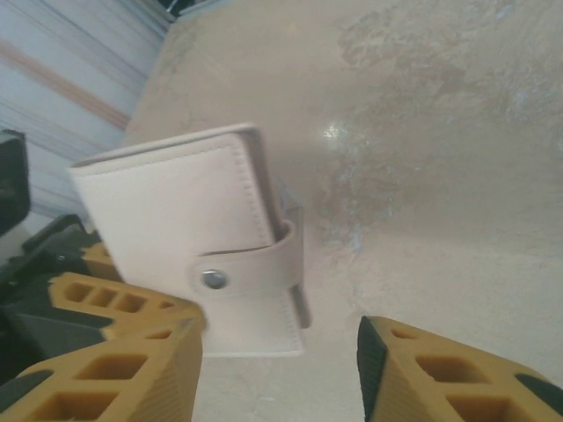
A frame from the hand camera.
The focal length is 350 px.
Query: Out of point <531, 278> and point <135, 260>, which is closer in?
Result: Point <135, 260>.
Query: Along the viewing direction, how far away is point <201, 83>? (in cm)
Result: Roughly 58.7 cm.
Query: What's the camera depth reading for point <206, 69>? (in cm)
Result: Roughly 59.2 cm.
Query: What's the depth to point <40, 149>? (in cm)
Result: Roughly 63.3 cm.
Query: From the camera, how far is point <338, 293>? (in cm)
Result: Roughly 32.0 cm.
Query: Would you say point <65, 309> lies more than 10 cm from where the camera is? Yes or no?
Result: Yes.
Query: Using depth, how far is point <201, 83> from point <338, 293>? (in cm)
Result: Roughly 43.7 cm.
Query: How far is point <206, 69> located from point <65, 309>? (in cm)
Result: Roughly 53.5 cm.
